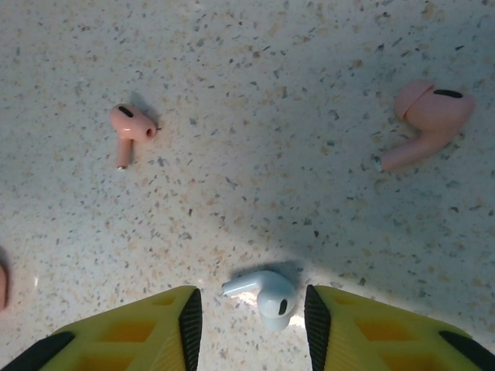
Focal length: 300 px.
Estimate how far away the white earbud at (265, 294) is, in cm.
12.3
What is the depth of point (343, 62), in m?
0.111
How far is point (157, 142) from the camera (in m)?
0.149
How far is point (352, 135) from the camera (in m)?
0.111
